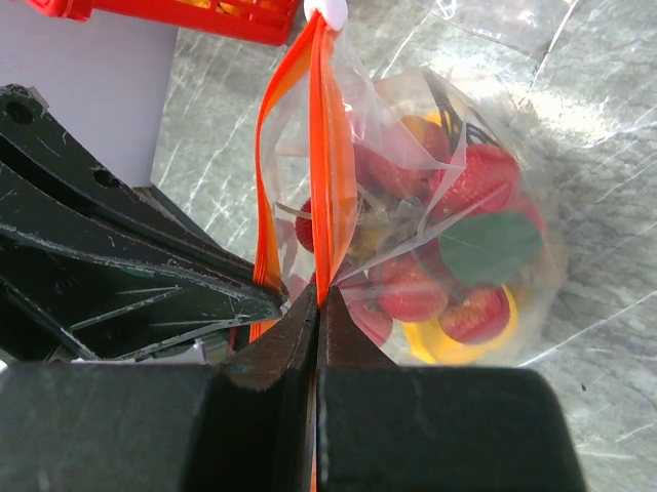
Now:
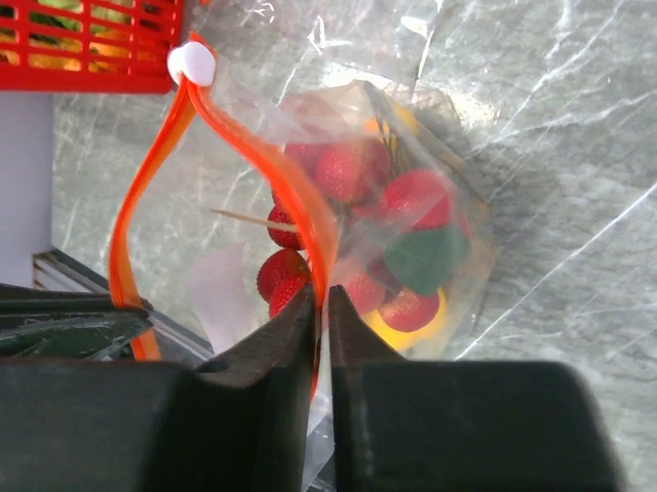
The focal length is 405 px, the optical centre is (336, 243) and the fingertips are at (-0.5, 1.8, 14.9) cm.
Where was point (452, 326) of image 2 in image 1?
[525, 334]
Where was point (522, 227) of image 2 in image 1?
[638, 231]
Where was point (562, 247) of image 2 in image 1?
out of view
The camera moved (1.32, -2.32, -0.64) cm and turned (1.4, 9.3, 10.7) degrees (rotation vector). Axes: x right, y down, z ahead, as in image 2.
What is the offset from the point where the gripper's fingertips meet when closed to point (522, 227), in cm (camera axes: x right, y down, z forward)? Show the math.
In image 1: (638, 231)
Lens distortion: small
With the camera's turn undone = (638, 231) rotated by (-1.4, -9.3, -10.7) degrees = (540, 197)
Shift in y = 197 − 227 = -30 px
Pixels from centre = 197 − 243 = -46 px
Depth = (focal length × move down − pixels from centre × move ahead) / shift = (405 × (-2.32) − (-46) × (-0.64)) / (-30) = (-939.6 − 29.44) / (-30) = -969.04 / (-30) = 32.3 cm
Right of the camera ≈ 15.0 cm
Down from the camera ≈ -1.3 cm
From the fingertips = (right, down, depth) − fingertips = (15.0, -1.3, 32.3) − (-0.5, 1.8, 14.9) = (15.5, -3.1, 17.4) cm
Is that point where the fingertips would close? no
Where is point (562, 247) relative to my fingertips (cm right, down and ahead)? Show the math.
In image 1: out of view, so can't triangulate
Depth ≈ 30.9 cm
Right of the camera ≈ 17.4 cm
Down from the camera ≈ 0.3 cm
From the fingertips = (right, down, depth) − fingertips = (17.4, 0.3, 30.9) − (-0.5, 1.8, 14.9) = (17.9, -1.5, 16.0) cm
Is that point where the fingertips would close? no
